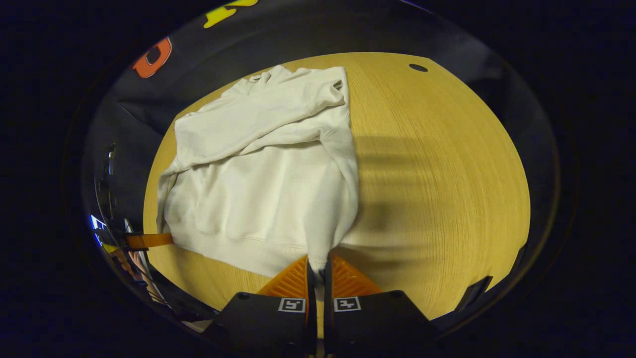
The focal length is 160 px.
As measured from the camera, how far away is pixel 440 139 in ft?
0.629

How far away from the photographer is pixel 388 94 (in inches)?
9.55

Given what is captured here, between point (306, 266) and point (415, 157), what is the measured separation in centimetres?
20.3

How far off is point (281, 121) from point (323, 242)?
215mm

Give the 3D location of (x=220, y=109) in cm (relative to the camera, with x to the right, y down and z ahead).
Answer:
(-27.4, -23.1, 33.7)

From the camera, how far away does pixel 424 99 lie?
223mm

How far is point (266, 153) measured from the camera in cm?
22.1

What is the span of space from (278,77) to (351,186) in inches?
15.04

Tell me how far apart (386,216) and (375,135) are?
13.1 cm

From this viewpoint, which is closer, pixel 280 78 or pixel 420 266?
pixel 420 266

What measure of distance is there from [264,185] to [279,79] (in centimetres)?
32.5

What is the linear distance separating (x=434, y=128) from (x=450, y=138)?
0.036 m

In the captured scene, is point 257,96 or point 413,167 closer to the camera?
point 413,167

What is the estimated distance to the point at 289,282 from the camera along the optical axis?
0.302 ft

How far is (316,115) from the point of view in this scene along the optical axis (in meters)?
0.236

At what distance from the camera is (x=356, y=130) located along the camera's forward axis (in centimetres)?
22.8

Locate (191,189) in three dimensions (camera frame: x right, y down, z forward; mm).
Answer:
(-252, 14, 241)

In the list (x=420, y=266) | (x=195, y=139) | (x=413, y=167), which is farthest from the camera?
(x=195, y=139)

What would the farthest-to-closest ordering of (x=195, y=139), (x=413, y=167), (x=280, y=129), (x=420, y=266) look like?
(x=195, y=139)
(x=280, y=129)
(x=413, y=167)
(x=420, y=266)

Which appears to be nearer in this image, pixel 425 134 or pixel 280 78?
pixel 425 134

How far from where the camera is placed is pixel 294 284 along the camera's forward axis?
0.296 feet

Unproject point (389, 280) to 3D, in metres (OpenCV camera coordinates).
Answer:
(0.086, 0.134, 0.148)

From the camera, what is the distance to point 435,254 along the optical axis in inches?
5.66
